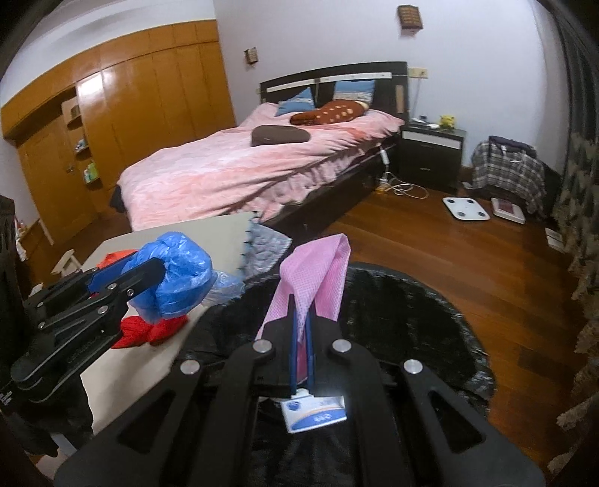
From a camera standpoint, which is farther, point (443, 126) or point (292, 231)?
point (443, 126)

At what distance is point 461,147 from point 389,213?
2.398ft

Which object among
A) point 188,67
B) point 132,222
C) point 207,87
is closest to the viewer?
point 132,222

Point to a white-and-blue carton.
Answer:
(315,412)

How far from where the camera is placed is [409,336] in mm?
273

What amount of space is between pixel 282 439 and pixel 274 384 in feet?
0.887

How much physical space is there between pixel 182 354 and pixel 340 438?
22.7cm

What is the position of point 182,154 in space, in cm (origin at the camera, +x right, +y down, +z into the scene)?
(-82.4, -63.2, 136.5)

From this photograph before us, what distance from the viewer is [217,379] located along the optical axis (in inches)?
2.59

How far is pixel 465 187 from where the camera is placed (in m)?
1.443

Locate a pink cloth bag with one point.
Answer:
(315,277)

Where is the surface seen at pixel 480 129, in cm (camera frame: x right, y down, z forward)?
(140.8, -90.6, 120.3)

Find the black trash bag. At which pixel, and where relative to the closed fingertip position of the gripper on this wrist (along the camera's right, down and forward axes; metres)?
(412, 318), offset (0.150, 0.063, 0.143)

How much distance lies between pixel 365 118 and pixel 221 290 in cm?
170.4

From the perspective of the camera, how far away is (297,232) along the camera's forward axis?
109.9cm

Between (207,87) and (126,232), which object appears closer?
(126,232)

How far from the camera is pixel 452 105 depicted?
4.166 ft

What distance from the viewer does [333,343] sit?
0.079 metres

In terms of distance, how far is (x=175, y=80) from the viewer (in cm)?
223.1

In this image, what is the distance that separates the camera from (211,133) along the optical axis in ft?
9.950
